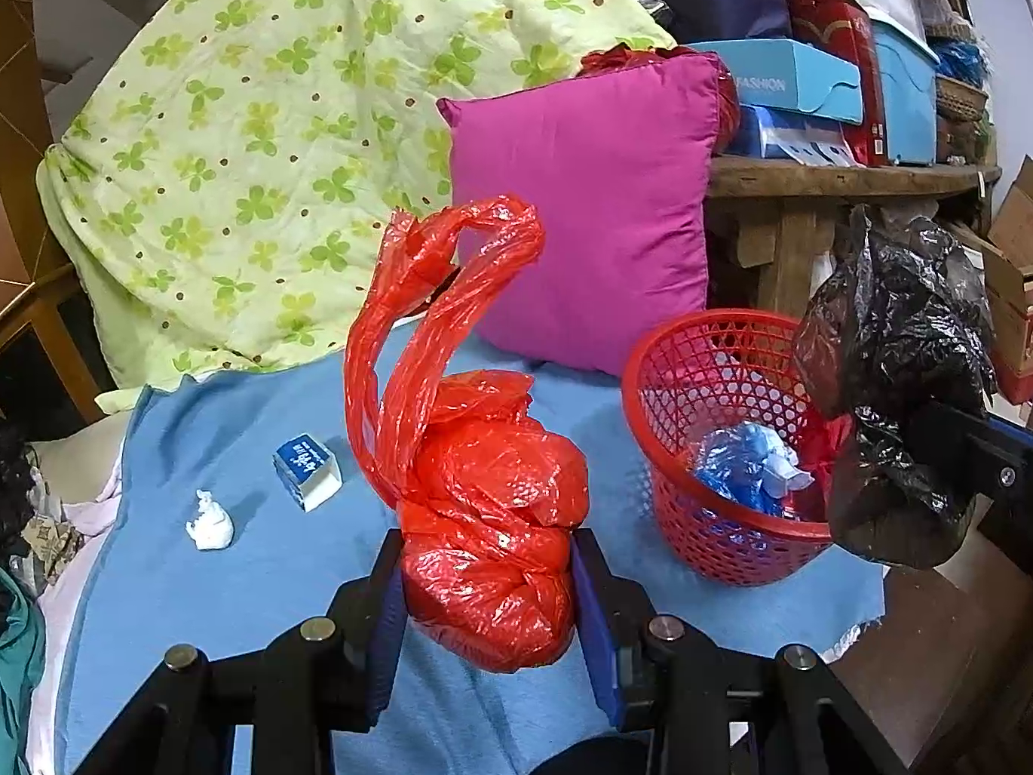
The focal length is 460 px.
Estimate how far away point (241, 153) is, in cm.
85.6
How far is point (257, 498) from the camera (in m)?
0.542
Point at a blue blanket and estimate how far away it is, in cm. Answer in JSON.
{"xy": [445, 761], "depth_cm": 26.7}
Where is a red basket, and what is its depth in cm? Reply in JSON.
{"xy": [713, 369], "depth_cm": 39.4}
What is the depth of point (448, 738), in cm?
27.3
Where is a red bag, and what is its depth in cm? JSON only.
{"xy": [487, 491], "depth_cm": 10.6}
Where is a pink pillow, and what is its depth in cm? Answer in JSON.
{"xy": [608, 154], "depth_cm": 38.8}
